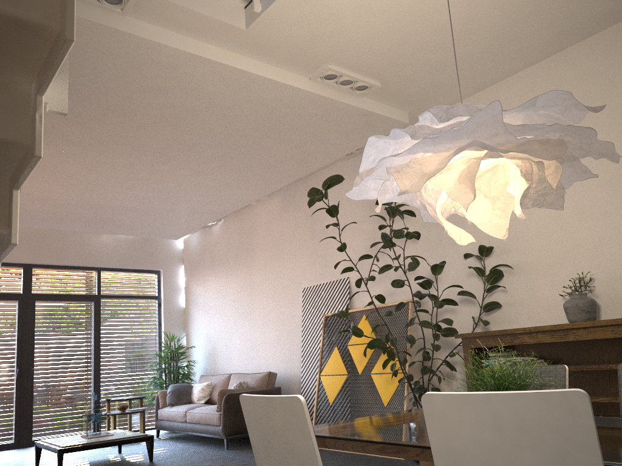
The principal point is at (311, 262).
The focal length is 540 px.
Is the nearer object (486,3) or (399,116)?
(486,3)

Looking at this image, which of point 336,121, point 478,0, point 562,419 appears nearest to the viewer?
point 562,419

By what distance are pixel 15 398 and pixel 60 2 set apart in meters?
8.65

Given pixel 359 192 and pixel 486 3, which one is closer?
pixel 359 192

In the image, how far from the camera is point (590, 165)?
14.7 feet

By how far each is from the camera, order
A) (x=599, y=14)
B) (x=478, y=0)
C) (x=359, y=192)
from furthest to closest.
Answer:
1. (x=599, y=14)
2. (x=478, y=0)
3. (x=359, y=192)

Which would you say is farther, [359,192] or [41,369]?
[41,369]

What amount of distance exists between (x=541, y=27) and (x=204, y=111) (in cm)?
302

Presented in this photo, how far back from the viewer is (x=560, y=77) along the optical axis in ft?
15.5

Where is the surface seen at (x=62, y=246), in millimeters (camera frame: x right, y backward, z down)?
(-4229, -9144, -271)

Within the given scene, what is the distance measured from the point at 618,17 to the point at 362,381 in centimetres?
420

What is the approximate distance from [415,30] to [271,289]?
4.64 meters

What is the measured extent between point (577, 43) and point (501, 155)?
11.1 ft

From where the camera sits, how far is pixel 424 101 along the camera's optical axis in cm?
550

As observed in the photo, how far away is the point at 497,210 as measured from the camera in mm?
2100

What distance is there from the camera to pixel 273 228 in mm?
8112

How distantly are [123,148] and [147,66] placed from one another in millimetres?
1722

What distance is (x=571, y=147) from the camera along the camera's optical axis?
2201 mm

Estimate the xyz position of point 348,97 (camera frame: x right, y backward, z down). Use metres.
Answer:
(0.37, -5.18, -1.59)

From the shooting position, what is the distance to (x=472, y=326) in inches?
208

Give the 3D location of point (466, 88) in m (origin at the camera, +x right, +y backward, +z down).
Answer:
(1.52, -5.28, -1.71)

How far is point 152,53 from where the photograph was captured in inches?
162

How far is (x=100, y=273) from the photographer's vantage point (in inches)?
376
